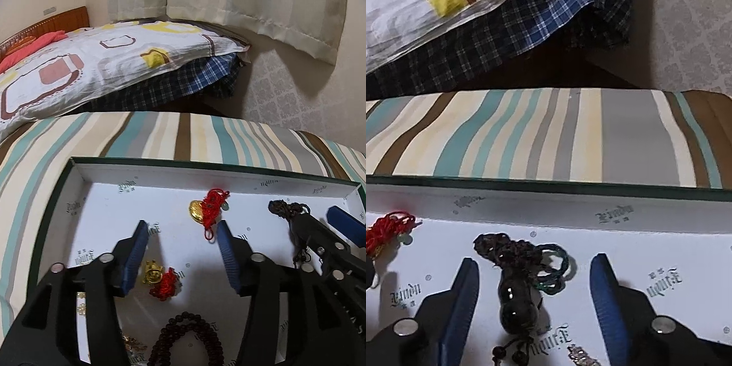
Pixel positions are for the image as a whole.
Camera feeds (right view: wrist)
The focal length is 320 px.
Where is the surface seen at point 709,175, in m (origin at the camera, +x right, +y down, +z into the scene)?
(0.099, -0.005, 0.177)

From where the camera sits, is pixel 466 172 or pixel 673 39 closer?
pixel 466 172

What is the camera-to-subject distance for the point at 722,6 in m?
0.543

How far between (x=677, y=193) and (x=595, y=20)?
78.8 centimetres

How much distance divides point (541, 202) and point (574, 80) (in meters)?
0.909

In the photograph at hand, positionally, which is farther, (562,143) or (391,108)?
(391,108)

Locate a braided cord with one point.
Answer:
[517, 299]

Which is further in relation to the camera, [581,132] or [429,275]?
[581,132]

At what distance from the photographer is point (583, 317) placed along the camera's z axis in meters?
0.135

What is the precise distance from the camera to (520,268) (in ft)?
0.475

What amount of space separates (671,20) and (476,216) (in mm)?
754

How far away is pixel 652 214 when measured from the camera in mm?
147

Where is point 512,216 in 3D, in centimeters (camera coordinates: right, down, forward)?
(-1.9, 1.7, 16.3)

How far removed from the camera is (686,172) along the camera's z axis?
0.179m

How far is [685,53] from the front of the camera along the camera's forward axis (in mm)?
717

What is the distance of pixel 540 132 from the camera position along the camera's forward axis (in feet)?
0.718

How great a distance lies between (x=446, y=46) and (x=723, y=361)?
0.594 m

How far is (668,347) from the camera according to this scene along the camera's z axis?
68 mm
